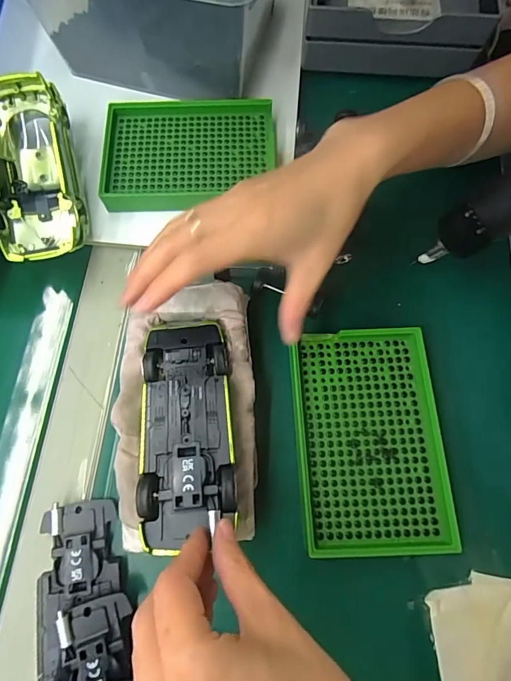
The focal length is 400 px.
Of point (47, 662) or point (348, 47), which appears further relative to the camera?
point (348, 47)

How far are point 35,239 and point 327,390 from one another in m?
0.240

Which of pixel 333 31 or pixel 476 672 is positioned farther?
pixel 333 31

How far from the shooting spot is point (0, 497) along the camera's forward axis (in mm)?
283

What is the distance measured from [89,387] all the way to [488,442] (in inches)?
11.68

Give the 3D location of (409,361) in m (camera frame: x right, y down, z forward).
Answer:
(0.108, 0.013, 0.289)

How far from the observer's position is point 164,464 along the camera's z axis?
9.05 inches

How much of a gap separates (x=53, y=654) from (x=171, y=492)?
0.404ft

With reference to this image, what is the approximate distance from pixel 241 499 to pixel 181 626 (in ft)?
0.320

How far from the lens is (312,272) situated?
0.748 feet

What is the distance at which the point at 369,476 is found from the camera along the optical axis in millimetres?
273

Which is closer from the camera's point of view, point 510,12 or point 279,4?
point 279,4

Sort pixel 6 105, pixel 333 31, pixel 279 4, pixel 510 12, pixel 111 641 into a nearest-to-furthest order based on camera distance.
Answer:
pixel 111 641 < pixel 6 105 < pixel 333 31 < pixel 279 4 < pixel 510 12

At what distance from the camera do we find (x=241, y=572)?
18.9 centimetres

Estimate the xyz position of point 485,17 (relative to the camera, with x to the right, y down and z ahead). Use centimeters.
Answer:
(17.8, -25.2, 29.3)

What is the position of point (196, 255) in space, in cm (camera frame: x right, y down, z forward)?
(-3.1, -4.5, 20.3)

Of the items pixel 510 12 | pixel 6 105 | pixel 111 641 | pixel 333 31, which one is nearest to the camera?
pixel 111 641

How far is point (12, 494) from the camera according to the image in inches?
11.17

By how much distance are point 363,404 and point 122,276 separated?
0.684ft

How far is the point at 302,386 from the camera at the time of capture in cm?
28.7

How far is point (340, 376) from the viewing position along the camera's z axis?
287 millimetres

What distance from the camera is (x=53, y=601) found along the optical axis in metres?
0.253

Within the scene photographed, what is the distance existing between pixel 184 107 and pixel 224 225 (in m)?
0.178
